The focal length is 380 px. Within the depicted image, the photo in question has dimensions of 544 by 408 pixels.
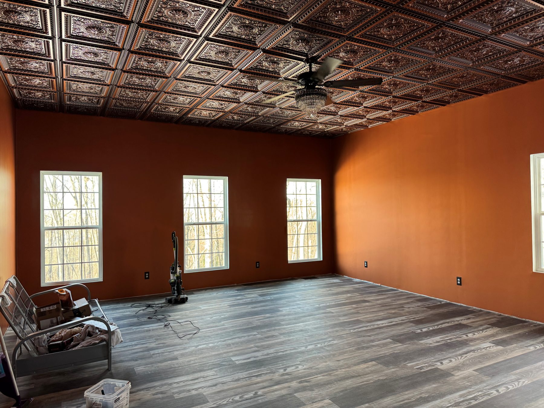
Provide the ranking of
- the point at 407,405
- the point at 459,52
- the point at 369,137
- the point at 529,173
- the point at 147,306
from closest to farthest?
1. the point at 407,405
2. the point at 459,52
3. the point at 529,173
4. the point at 147,306
5. the point at 369,137

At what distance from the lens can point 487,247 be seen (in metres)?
5.27

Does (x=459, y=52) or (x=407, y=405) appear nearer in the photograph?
(x=407, y=405)

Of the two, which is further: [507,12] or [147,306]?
[147,306]

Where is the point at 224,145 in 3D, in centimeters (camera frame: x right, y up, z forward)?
(-92, 111, 730)

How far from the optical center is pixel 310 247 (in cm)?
830

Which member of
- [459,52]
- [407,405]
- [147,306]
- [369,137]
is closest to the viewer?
[407,405]

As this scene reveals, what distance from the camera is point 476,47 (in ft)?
12.0

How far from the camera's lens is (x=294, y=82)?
12.3ft

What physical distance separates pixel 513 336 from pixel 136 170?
19.3ft

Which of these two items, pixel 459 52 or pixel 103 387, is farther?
pixel 459 52

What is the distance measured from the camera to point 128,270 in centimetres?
640

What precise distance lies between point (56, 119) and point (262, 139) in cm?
363

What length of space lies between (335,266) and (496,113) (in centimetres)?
447

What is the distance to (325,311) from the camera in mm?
5363

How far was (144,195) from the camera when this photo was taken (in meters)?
6.60

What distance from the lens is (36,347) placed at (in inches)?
126

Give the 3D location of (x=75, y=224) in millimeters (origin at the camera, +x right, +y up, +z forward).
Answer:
(-3191, -326, 6184)

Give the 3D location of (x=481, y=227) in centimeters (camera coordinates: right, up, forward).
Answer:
(294, -33, 535)

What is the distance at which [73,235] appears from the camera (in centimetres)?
616

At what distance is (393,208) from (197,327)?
4028 millimetres

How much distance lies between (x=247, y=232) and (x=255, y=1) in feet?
16.6

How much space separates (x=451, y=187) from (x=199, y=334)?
420cm
